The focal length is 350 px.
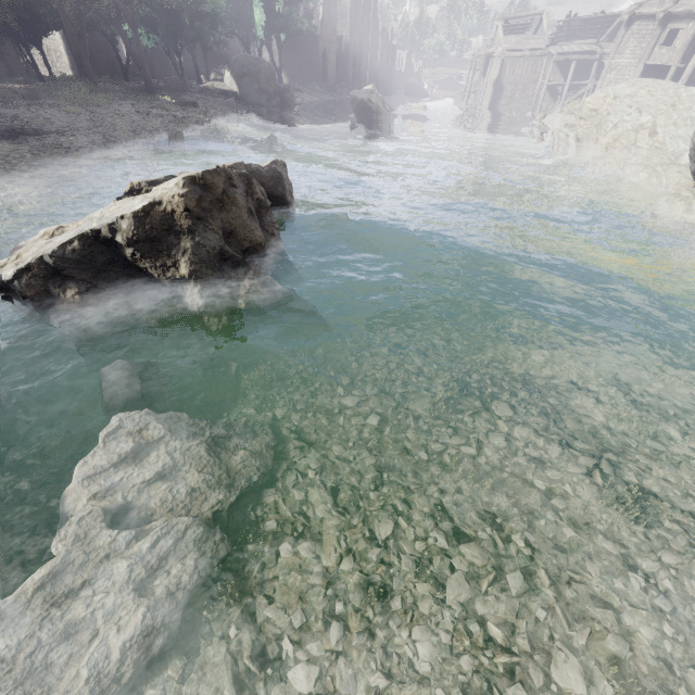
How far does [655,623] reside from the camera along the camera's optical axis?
9.32 feet

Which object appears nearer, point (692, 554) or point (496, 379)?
point (692, 554)

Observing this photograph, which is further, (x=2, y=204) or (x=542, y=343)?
(x=2, y=204)

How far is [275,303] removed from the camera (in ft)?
18.3

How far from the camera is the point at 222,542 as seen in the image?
3.22m

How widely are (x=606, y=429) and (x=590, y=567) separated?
1.91 metres

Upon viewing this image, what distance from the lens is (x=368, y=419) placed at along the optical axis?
4.59 meters

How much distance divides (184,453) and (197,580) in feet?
3.85

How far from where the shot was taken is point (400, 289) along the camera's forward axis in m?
7.44

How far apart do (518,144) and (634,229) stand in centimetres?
1985

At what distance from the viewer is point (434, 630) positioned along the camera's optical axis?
2.85 metres

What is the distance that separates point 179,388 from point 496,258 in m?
8.24

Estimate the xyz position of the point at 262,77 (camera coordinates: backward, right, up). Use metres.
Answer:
(-27.66, -6.78, 21.48)

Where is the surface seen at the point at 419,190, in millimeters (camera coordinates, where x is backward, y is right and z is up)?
(-14844, 3085, 6703)

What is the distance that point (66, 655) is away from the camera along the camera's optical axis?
2475mm

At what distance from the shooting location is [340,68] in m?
55.8

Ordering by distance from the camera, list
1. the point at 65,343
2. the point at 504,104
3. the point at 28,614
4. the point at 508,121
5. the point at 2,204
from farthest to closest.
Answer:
the point at 504,104
the point at 508,121
the point at 2,204
the point at 65,343
the point at 28,614

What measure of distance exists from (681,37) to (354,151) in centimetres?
2586

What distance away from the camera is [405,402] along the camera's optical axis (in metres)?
4.81

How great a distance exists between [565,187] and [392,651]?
1700 cm

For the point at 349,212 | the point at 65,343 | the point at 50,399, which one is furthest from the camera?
the point at 349,212

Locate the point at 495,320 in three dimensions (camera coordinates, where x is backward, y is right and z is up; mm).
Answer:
(-6332, 2701, 485)

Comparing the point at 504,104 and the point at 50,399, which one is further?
the point at 504,104
